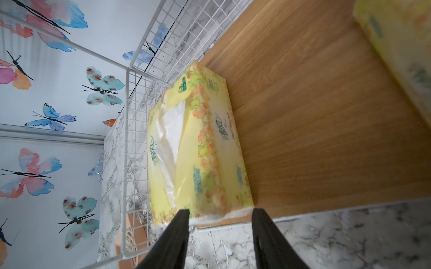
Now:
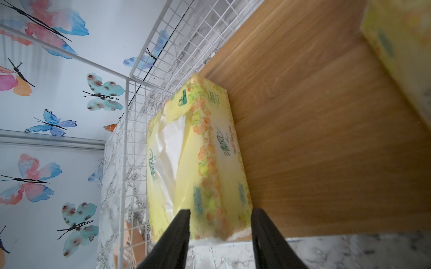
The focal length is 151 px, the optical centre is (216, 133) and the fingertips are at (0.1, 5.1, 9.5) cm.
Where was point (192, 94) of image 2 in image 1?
[192, 80]
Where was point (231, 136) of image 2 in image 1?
[229, 122]
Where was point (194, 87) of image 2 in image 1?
[193, 74]
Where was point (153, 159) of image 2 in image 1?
[154, 144]
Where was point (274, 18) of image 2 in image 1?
[272, 7]
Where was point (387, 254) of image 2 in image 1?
[375, 226]
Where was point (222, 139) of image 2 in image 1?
[221, 124]
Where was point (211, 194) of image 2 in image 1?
[210, 173]
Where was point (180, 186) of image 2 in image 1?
[180, 168]
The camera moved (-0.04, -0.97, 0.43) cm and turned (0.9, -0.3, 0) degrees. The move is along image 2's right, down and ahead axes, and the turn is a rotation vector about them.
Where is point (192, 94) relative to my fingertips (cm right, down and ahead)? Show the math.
Same point in image 1: (192, 80)
Lens distortion: small, but non-square pixels can throw off triangulation
Depth by eye ≈ 12.6 cm
Right of the camera ≈ -2.0 cm
Down from the camera ≈ -3.1 cm
Offset = (right, down, depth) − fingertips = (-2.0, -3.1, 12.6) − (0.1, 5.1, 9.5) = (-2.1, -8.2, 3.1) cm
Between the fingers? no
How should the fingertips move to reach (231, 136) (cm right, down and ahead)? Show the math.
Same point in image 1: (229, 122)
Lens distortion: small, but non-square pixels can throw off triangulation
Depth by eye ≈ 13.4 cm
Right of the camera = (x − centre x) × depth / focal length = (231 − 216) × 13.4 / 151 = 1.3 cm
Down from the camera = (y − centre y) × depth / focal length = (136 − 133) × 13.4 / 151 = 0.3 cm
Offset = (right, down, depth) − fingertips = (1.3, 0.3, 13.4) − (0.1, 5.1, 9.5) = (1.2, -4.8, 3.9) cm
Between the fingers? no
